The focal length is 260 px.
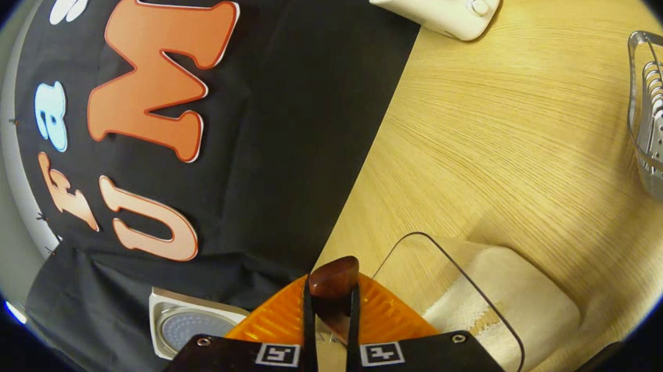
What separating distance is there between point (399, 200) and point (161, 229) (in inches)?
25.35

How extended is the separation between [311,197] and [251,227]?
0.189 meters

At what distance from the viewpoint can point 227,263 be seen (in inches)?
31.69

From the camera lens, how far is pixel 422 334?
0.259ft

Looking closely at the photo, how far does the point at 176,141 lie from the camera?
1.471ft

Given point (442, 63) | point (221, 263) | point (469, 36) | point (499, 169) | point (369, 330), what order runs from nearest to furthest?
point (369, 330), point (499, 169), point (469, 36), point (442, 63), point (221, 263)

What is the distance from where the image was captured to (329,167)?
0.584 m

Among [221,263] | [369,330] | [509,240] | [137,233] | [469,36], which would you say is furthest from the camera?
[221,263]

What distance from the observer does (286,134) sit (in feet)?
1.669

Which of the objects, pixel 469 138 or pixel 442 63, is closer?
pixel 469 138

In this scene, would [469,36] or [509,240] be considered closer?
[509,240]

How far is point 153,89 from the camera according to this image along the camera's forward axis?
37.1 centimetres

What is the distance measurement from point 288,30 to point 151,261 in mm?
1032

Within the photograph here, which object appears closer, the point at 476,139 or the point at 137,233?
the point at 476,139

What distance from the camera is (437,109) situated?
0.371 meters

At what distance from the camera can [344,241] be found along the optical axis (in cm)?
61.0

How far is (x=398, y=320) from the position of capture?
0.300ft

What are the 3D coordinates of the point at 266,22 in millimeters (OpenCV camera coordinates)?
(-122, -343, 358)

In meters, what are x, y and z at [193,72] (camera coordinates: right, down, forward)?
(-0.264, -0.241, 0.377)

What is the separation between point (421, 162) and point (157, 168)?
55.9 cm

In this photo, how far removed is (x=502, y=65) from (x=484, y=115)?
86 millimetres

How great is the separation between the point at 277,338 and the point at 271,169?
496 mm

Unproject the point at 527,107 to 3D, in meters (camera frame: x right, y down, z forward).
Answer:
(0.216, -0.092, 0.198)
